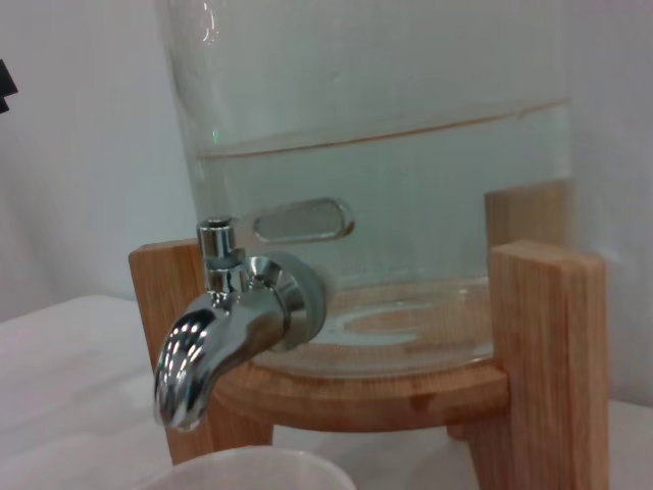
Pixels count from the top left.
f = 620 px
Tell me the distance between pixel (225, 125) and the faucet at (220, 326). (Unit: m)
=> 0.069 meters
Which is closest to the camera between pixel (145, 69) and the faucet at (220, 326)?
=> the faucet at (220, 326)
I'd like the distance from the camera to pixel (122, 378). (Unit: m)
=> 0.494 meters
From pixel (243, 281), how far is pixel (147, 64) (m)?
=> 0.420 meters
